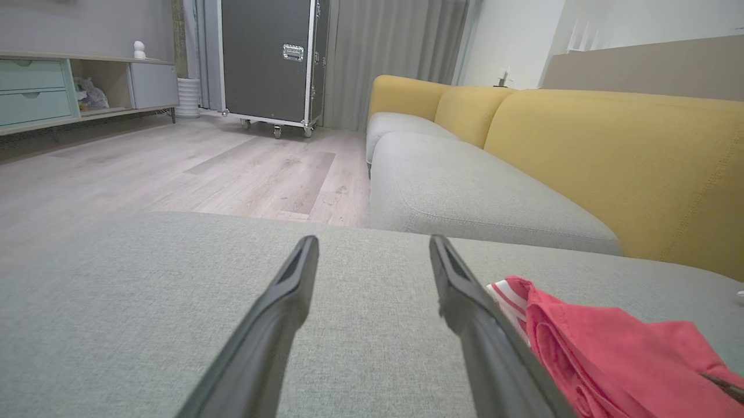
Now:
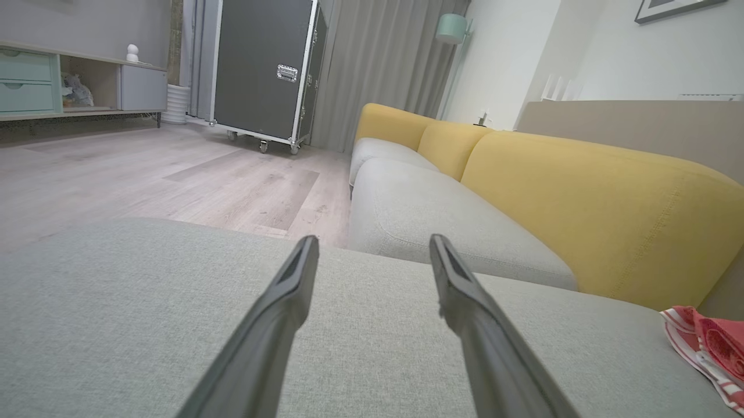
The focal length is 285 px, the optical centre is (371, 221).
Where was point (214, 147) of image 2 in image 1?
[229, 137]
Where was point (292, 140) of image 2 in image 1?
[304, 123]
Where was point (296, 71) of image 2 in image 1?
[302, 49]
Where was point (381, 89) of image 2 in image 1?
[391, 59]
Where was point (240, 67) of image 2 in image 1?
[245, 51]
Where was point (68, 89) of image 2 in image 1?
[83, 93]
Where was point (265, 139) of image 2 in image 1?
[278, 124]
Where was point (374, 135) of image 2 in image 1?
[387, 109]
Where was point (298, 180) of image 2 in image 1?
[315, 162]
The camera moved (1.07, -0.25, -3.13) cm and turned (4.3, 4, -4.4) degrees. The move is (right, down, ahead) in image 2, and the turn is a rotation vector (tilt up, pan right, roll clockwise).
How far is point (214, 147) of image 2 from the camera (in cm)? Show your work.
Same point in image 1: (229, 137)
Lens distortion: small
Corrected for the turn = (229, 137) rotated by (-4.3, -4, 4.4) degrees = (213, 146)
Parallax in x = 213 - 214 = -1 px, too small to triangulate
Depth by eye ~ 230.7 cm
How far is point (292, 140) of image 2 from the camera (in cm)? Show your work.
Same point in image 1: (304, 123)
Lens distortion: small
Corrected for the turn = (304, 123) rotated by (-4.3, -4, 4.4) degrees = (291, 139)
Parallax in x = 291 - 292 = -1 px, too small to triangulate
Depth by eye ~ 248.6 cm
